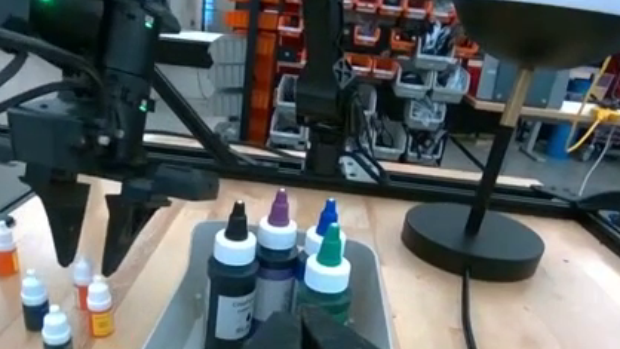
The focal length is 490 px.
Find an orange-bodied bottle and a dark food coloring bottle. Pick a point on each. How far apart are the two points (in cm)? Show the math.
Orange-bodied bottle: pixel (3, 238), depth ≈ 42.3 cm
Dark food coloring bottle: pixel (235, 266), depth ≈ 31.8 cm
Offset in the image plane ≈ 20.8 cm
Depth offset = 42.3 - 31.8 = 10.5 cm
Distance = sqrt(offset in the image plane^2 + depth offset^2) = sqrt(20.8^2 + 10.5^2) = 23.3 cm
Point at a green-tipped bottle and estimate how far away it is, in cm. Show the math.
Position in the image: (324, 291)
Edge pixels: (306, 265), (348, 275)
Span in the image = sqrt((348 - 306)^2 + (275 - 265)^2) = 43 px
Actual span ≈ 2.6 cm
Distance from the camera = focal length * actual span / span in the image = 490 * 2.6 / 43 = 29.6 cm
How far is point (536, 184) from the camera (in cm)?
75.4
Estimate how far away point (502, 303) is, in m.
0.461
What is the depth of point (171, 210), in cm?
59.3
